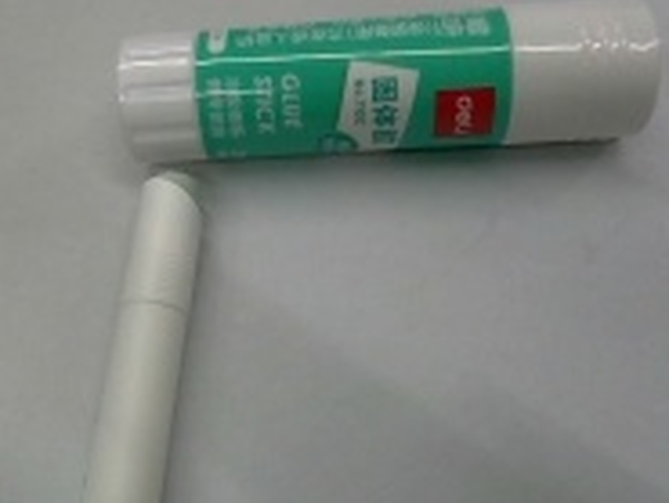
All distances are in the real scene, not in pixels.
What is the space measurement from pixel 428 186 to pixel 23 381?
8.6 cm

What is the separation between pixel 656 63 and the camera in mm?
143

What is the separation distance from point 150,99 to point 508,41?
0.065 metres

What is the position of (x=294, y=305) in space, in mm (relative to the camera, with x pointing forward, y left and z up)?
(146, 8, -10)

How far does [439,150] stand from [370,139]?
0.063 feet

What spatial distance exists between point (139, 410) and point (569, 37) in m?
0.098

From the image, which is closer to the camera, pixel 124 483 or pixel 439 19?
pixel 124 483

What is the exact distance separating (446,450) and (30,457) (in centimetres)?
7.2

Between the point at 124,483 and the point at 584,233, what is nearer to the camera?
the point at 124,483

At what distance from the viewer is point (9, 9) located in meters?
0.185

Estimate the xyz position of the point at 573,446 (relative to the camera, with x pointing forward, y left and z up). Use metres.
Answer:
(0.133, -0.039, -0.032)

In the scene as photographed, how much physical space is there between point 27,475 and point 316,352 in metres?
0.055

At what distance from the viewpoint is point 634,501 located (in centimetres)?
12.9

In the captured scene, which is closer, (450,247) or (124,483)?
(124,483)

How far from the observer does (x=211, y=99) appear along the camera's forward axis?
14.3 cm

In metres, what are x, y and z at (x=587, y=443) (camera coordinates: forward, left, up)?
(0.133, -0.041, -0.031)

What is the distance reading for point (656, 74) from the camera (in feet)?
0.469

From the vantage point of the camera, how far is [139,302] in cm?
13.5

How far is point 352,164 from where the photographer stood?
0.160 m

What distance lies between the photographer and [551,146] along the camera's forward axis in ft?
0.528

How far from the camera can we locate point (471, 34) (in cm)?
14.3
